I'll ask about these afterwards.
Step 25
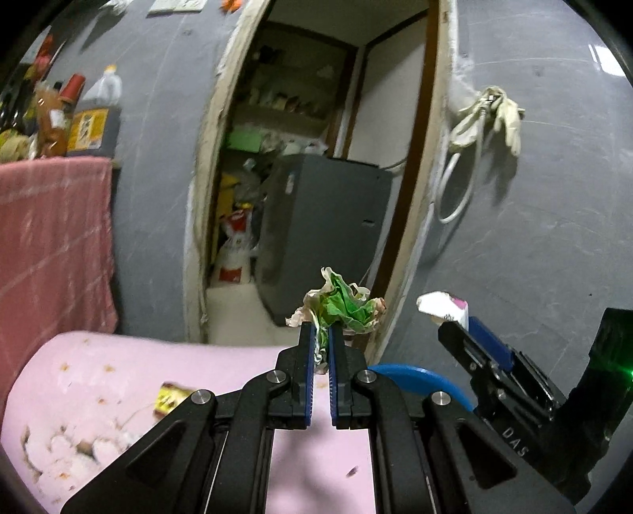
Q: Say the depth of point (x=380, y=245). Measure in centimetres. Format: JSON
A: {"result_cm": 124}
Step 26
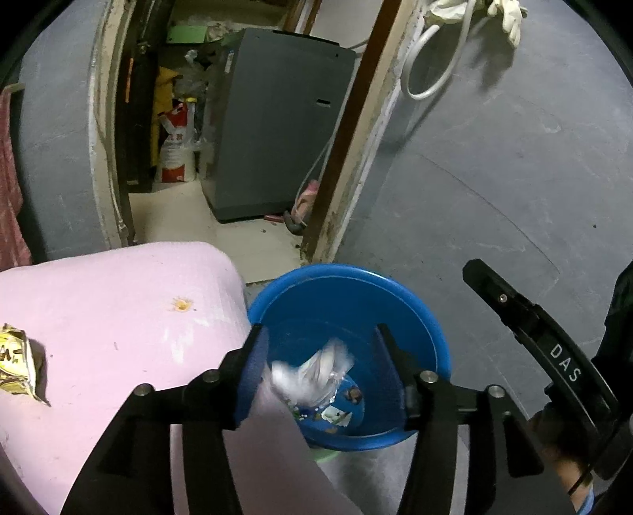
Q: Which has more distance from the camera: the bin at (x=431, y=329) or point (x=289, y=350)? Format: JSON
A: {"result": "point (x=289, y=350)"}
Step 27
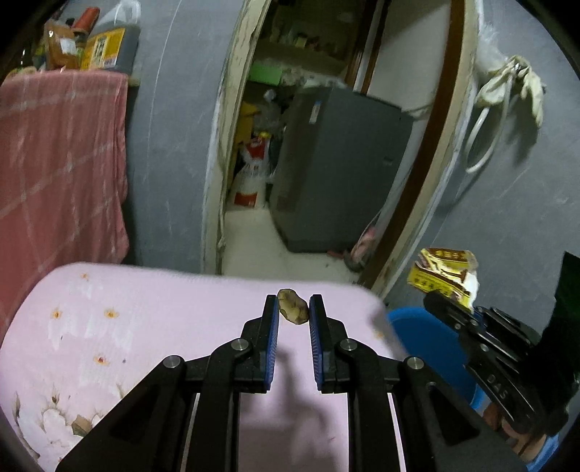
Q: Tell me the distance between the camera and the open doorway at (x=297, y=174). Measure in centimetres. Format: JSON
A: {"result_cm": 104}
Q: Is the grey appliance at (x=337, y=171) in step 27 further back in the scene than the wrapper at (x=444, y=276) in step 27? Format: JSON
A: {"result": true}
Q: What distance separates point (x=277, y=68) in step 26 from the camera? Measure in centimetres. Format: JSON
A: {"result_cm": 65}
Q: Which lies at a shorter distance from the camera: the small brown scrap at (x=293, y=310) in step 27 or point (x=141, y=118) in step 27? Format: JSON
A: {"result": "small brown scrap at (x=293, y=310) in step 27"}
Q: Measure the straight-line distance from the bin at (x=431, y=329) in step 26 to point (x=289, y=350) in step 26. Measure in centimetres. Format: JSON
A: {"result_cm": 26}
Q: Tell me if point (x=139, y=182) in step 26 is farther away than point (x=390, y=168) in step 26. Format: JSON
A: {"result": true}
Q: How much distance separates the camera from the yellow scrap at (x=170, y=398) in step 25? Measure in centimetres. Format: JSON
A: {"result_cm": 19}
